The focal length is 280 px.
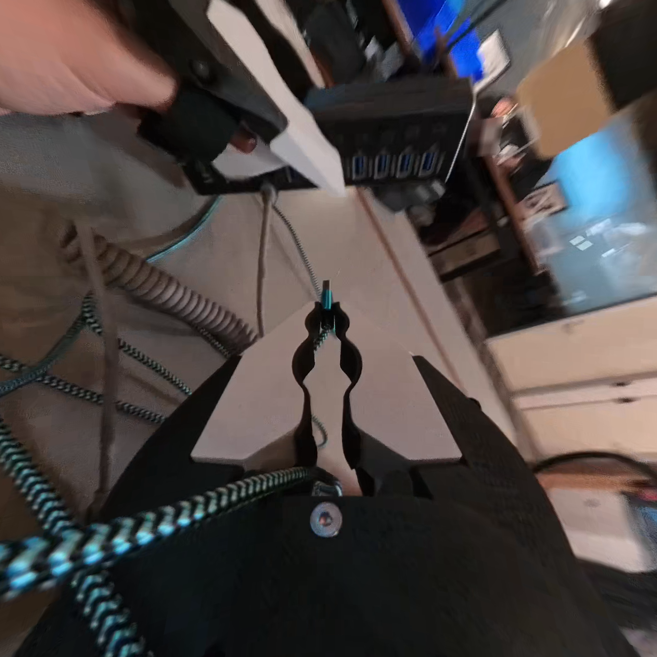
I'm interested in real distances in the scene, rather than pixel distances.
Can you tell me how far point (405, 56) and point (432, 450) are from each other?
5.978ft

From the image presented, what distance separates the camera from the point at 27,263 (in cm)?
12.3

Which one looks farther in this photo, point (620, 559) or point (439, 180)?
point (620, 559)

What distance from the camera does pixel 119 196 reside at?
0.161 metres

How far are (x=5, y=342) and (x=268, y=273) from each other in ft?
0.499

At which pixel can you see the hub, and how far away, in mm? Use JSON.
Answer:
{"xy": [391, 117], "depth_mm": 138}

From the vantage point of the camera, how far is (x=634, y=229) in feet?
9.016

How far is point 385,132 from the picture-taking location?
0.474 feet

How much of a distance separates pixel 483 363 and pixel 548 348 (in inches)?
39.24

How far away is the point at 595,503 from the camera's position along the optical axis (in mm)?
3218

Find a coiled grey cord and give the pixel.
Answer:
(170, 284)

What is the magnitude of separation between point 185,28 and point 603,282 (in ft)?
14.030

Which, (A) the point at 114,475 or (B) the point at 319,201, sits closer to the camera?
(A) the point at 114,475

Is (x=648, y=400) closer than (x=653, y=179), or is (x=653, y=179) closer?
(x=653, y=179)

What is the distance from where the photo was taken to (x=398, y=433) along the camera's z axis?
70 millimetres

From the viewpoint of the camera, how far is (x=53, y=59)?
90 mm

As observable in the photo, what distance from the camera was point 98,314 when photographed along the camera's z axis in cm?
13.0

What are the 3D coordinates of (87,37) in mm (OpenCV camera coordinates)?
(-78, -94, 89)

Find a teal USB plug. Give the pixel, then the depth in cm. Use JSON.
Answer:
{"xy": [327, 297], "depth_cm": 13.9}

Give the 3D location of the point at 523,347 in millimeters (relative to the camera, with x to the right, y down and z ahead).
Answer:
(2619, 259, 3698)
